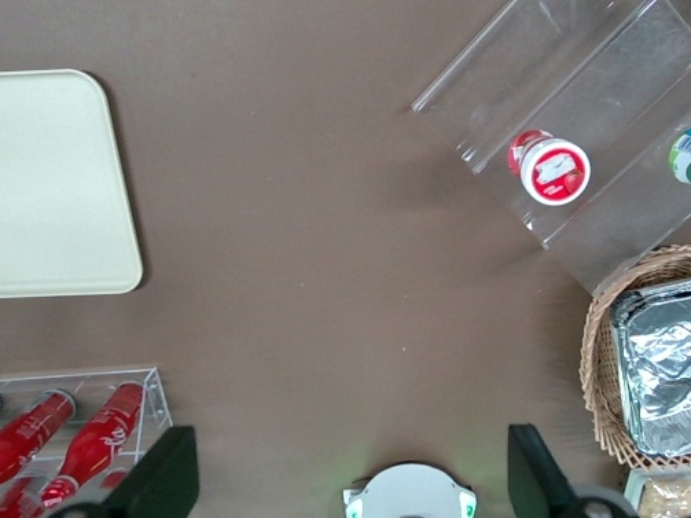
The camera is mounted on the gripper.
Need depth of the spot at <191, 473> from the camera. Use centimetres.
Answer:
Depth: 14.4 cm.
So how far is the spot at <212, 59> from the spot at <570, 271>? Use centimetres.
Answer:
Somewhere around 46.8 cm.
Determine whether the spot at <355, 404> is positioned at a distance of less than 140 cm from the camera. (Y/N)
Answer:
Y
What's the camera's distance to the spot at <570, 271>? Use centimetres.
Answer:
About 63.2 cm.
